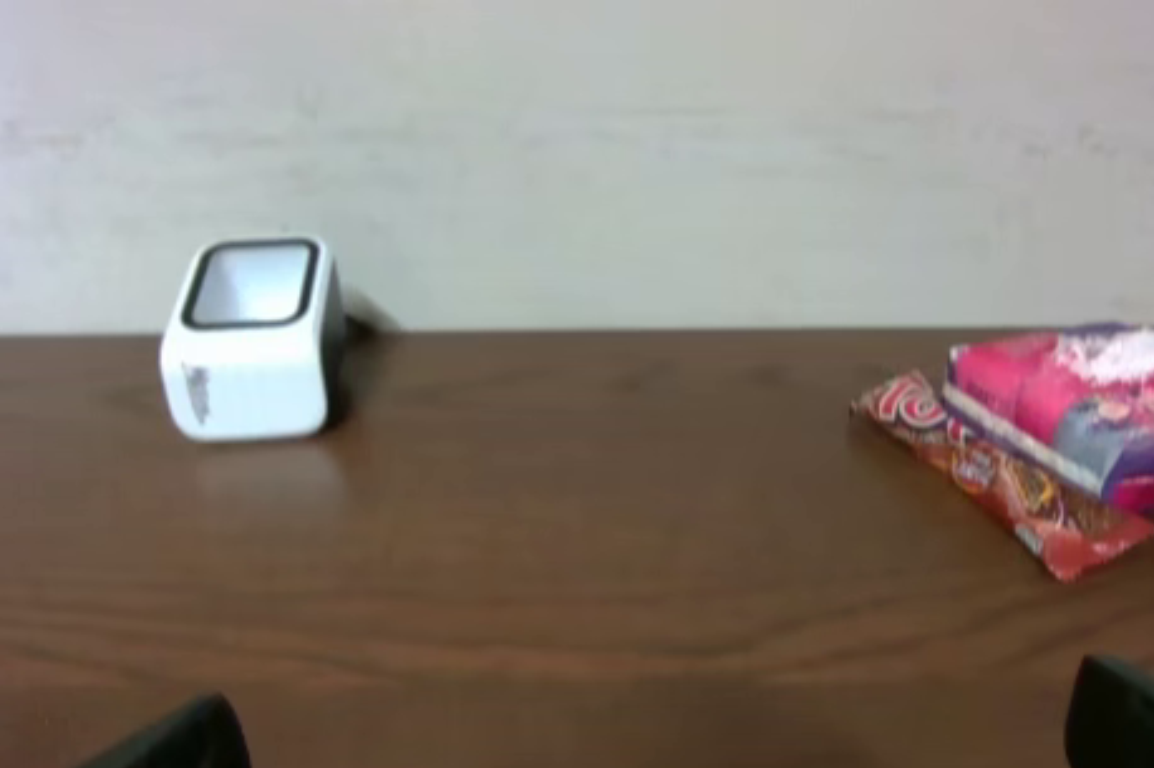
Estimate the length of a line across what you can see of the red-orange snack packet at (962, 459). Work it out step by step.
Actual size ≈ 16.0 cm
Edge pixels: (864, 396), (1112, 555)
Apparent size = √((1112 - 864)² + (555 - 396)²) = 295 px
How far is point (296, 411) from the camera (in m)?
0.470
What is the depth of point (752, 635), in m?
0.342
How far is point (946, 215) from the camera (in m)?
0.573
